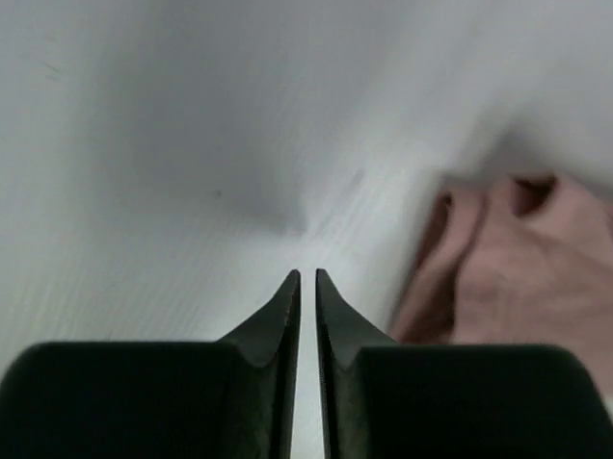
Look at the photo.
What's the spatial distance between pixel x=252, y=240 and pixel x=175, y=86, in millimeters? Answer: Around 63 mm, point to point.
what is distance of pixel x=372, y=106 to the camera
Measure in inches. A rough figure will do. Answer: Maybe 5 in.
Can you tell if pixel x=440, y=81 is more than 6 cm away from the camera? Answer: yes
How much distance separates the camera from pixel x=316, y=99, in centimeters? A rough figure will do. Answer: Estimated at 13 cm.
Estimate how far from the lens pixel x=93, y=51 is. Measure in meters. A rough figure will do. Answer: Roughly 0.11 m from the viewpoint.
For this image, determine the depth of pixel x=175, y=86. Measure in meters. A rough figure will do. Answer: Somewhere near 0.12 m.
